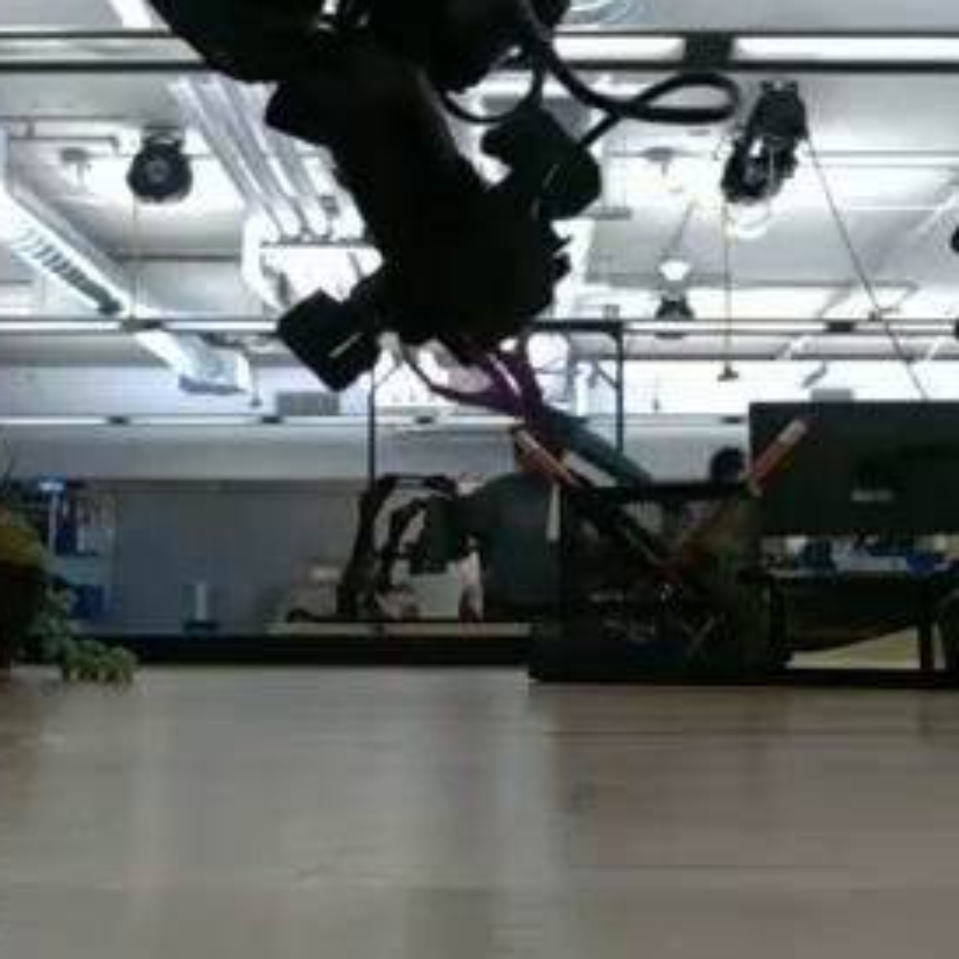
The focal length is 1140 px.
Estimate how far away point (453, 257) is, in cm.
54.3
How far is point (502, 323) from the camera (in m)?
0.547
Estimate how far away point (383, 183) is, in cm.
52.7
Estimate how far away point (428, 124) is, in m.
0.518
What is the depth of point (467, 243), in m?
0.545
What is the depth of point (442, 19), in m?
0.512
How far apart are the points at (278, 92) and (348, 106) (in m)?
0.031
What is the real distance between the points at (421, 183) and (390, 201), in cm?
1.7
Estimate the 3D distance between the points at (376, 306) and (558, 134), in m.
0.133
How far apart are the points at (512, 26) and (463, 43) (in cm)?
3.6
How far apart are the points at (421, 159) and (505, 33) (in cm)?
7.5
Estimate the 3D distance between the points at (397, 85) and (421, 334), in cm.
13.9
